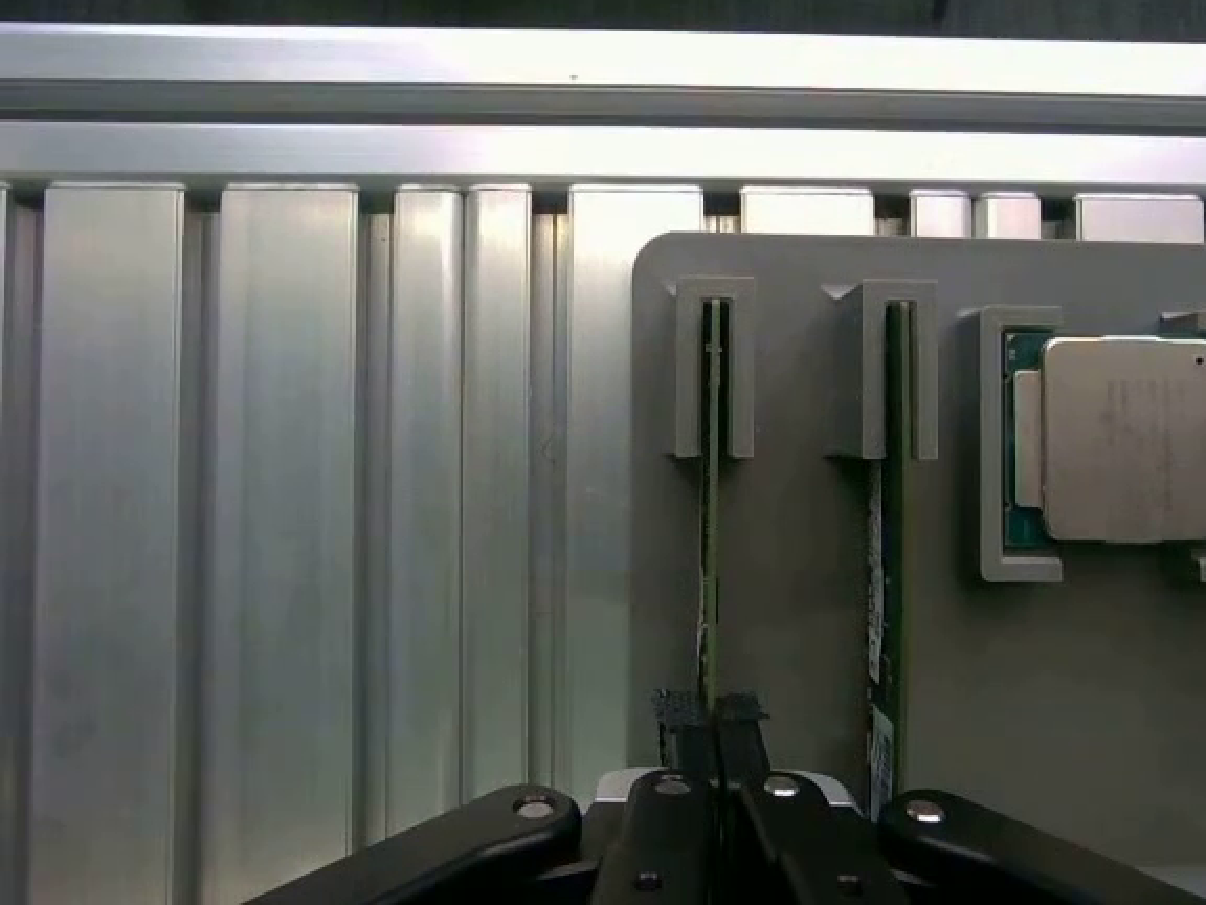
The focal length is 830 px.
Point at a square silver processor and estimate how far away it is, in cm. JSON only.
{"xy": [1133, 438], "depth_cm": 17.1}
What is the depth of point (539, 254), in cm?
19.3
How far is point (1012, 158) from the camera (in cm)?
19.5
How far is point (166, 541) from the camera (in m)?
0.185
